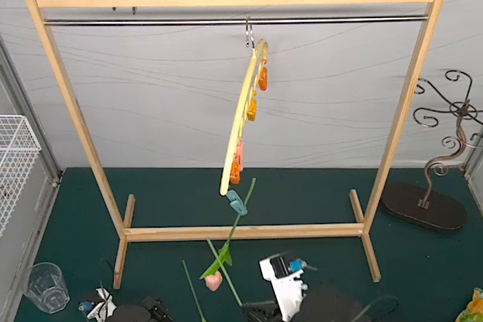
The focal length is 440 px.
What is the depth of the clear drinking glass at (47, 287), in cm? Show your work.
Edges: (47, 261), (47, 313)
True size ~ 11.2 cm
Size in the image = 313 - 261 = 52 px
Depth = focal length * true size / size in the image = 440 * 11.2 / 52 = 94.8 cm
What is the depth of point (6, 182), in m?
0.713
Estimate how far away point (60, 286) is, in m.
0.991
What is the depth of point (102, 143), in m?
1.204
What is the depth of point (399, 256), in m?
1.058
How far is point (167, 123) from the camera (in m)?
1.137
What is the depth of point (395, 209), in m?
1.140
